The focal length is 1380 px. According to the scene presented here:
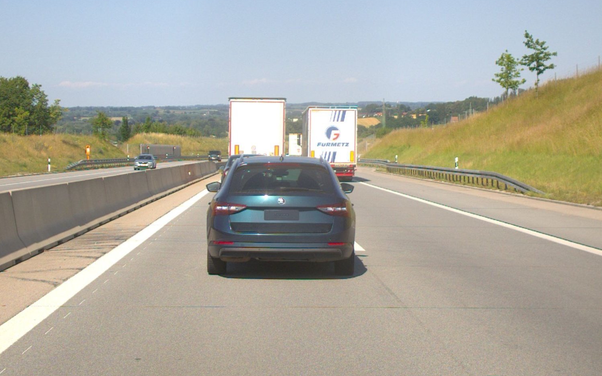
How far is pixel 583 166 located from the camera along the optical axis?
5392 centimetres

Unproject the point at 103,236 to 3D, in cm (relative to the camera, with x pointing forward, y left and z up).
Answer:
(2469, 353, -87)

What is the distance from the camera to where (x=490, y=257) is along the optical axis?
776 inches

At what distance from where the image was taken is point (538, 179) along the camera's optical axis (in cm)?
5582

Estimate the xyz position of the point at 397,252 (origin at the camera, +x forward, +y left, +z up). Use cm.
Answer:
(2080, -146, -97)

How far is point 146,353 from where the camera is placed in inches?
407

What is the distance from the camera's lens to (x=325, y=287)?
50.2ft

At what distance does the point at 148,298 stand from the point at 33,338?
3108 millimetres

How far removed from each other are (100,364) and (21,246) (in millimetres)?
9780

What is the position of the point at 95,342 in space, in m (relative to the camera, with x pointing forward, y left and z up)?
(10.84, 1.61, -1.21)

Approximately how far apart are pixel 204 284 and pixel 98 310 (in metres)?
2.86

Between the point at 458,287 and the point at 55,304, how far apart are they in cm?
468

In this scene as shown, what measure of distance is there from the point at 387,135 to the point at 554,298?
188 feet

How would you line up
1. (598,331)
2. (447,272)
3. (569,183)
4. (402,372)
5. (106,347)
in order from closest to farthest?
1. (402,372)
2. (106,347)
3. (598,331)
4. (447,272)
5. (569,183)

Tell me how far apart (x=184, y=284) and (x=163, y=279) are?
36.4 inches

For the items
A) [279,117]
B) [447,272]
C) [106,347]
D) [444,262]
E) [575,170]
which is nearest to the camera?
[106,347]

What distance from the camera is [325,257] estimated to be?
1457cm

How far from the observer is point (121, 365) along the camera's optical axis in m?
9.74

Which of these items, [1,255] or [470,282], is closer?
[470,282]

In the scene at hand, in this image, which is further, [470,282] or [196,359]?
[470,282]

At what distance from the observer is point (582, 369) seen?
9798mm

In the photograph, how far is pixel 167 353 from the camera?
10270mm

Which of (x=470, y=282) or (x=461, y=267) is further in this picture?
(x=461, y=267)
